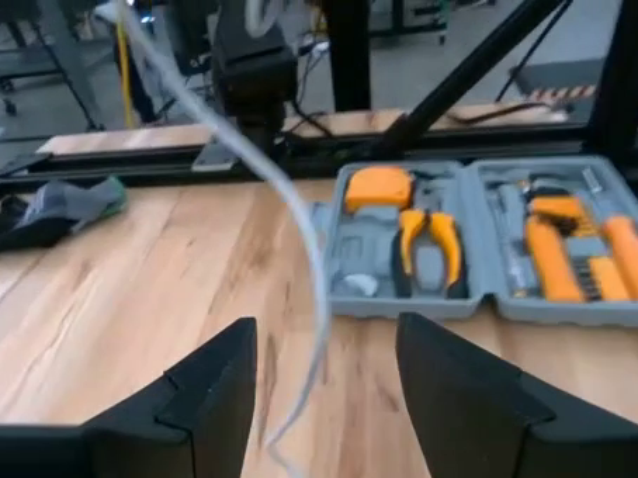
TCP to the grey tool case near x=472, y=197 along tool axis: 0.31 metres.
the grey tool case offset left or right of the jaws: 0.15 metres to the right.
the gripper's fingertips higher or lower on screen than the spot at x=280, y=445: Higher.
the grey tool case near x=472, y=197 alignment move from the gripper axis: 0.15 metres to the right, then 0.03 metres down.
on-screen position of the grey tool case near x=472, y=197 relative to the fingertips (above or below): Above.
